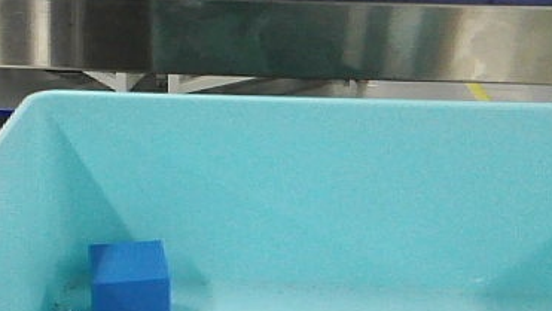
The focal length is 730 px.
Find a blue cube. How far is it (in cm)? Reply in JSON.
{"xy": [130, 289], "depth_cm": 32.3}
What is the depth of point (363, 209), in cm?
36.6
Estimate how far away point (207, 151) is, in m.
0.357
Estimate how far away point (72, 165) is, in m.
0.359
